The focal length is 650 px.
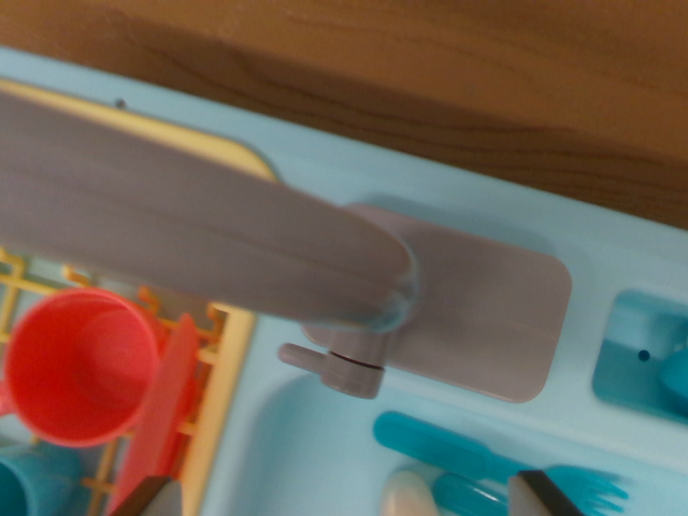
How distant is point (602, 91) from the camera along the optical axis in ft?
1.100

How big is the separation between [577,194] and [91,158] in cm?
30.4

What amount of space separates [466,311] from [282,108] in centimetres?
17.7

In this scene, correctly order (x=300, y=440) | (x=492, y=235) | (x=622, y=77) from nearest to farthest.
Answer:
(x=492, y=235)
(x=300, y=440)
(x=622, y=77)

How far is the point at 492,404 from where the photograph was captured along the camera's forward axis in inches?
8.94

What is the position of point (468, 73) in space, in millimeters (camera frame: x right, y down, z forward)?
(62, -98, 339)

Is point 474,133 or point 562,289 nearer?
point 562,289

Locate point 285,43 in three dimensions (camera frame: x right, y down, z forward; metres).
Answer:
(-0.033, -0.115, 0.344)

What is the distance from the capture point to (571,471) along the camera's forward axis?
283 mm

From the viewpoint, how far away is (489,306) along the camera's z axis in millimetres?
213

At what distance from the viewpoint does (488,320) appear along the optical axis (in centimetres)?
21.3

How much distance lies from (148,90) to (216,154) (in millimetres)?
37

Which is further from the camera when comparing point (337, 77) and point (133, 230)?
point (337, 77)

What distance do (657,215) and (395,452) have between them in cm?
17.7

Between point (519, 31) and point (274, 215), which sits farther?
point (519, 31)

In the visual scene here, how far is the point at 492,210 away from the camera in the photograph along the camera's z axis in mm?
235

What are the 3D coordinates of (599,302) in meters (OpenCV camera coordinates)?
(0.087, 0.013, 0.229)

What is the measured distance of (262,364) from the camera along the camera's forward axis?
0.232 meters

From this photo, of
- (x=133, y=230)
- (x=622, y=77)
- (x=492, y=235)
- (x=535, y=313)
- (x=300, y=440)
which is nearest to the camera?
(x=133, y=230)

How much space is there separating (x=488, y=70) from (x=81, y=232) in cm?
30.3

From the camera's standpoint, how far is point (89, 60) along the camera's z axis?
0.349 metres

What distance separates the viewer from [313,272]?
84mm

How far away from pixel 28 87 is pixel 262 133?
3.53 inches
